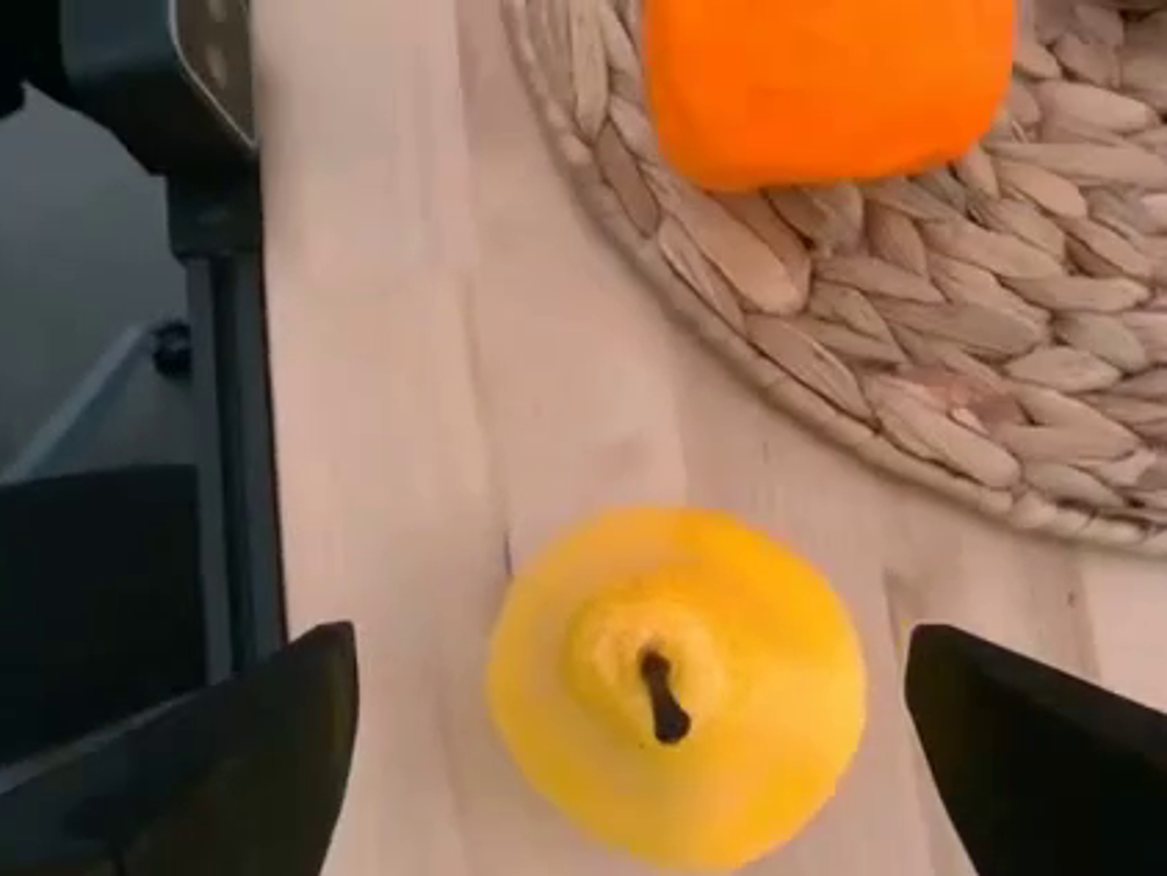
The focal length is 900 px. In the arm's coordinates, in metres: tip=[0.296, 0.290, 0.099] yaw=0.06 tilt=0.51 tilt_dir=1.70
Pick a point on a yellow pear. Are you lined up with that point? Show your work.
Yellow pear: at (676, 661)
Going straight down, the gripper lands at: (643, 650)
Offset right in the image ≈ 0.005 m
Offset up in the image ≈ -0.001 m
Image right, in the arm's axes = (cos(yaw), sin(yaw)) = (cos(0.06), sin(0.06)) = (0.998, 0.060)
Image up, in the arm's axes = (-sin(yaw), cos(yaw)) = (-0.060, 0.998)
Move = offset right × image right + offset up × image up = 0.005 × (0.998, 0.060) + (-0.001) × (-0.060, 0.998) = (0.005, -0.001) m
New position = tip + move = (0.296, 0.290) + (0.005, -0.001) = (0.301, 0.289) m
Distance to move = √(0.005² + (-0.001)²) = 0.005 m
Lined up (within 0.02 m)? 0.005 < 0.02, so yes
